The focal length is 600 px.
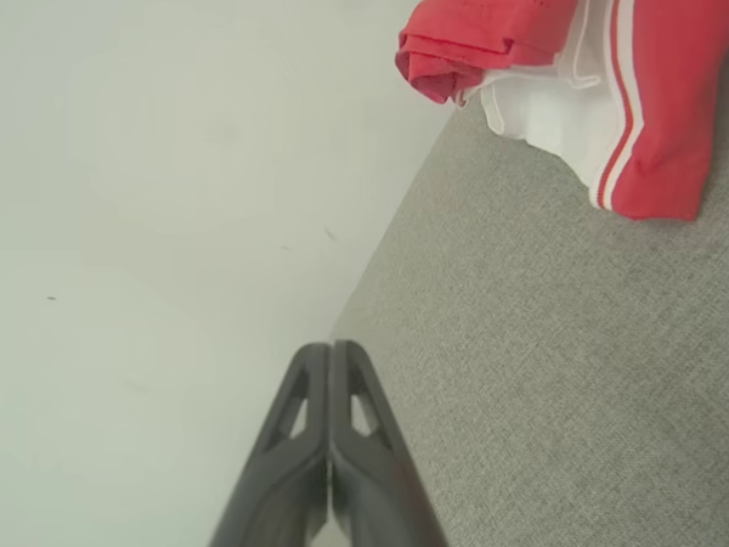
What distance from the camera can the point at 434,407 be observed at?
317 mm

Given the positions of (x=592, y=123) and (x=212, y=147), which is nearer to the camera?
(x=592, y=123)

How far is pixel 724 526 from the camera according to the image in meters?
0.159

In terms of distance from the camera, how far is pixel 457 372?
31.2 cm

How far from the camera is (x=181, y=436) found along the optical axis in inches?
27.98

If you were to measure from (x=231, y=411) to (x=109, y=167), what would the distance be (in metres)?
0.304

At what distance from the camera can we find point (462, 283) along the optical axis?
0.353 meters

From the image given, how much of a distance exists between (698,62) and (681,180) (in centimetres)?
3.7

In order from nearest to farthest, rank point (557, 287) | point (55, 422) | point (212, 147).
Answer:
point (557, 287)
point (212, 147)
point (55, 422)

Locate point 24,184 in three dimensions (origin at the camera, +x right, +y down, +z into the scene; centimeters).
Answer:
(-33.6, -8.8, 59.5)

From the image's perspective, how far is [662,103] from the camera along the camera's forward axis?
20.3 centimetres

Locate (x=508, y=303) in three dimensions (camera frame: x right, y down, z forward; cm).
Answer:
(7.1, 1.5, 29.7)

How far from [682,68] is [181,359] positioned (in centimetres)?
59.1

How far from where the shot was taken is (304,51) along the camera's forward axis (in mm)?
583

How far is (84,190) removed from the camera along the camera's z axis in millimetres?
603

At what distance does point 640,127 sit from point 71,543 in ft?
2.721

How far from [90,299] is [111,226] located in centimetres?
8.7

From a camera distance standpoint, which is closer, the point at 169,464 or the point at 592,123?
the point at 592,123

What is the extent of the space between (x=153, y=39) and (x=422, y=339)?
0.393 metres

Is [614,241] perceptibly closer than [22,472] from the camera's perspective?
Yes

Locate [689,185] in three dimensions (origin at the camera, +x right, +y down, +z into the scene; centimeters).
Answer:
(11.1, -3.0, 21.1)

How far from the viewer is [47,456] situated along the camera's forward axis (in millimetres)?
700

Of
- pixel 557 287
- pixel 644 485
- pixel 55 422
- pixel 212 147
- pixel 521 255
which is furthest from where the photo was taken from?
pixel 55 422
